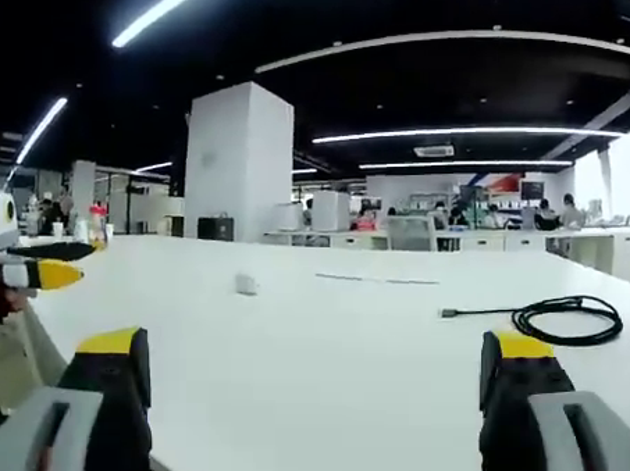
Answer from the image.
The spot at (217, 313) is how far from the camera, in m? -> 0.403 metres
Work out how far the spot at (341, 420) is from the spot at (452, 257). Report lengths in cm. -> 91.5 centimetres
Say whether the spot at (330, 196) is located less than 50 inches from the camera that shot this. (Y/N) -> N
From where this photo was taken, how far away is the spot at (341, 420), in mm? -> 175 millimetres
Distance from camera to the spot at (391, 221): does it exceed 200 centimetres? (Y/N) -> Y
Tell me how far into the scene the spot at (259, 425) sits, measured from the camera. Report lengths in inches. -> 6.6 inches
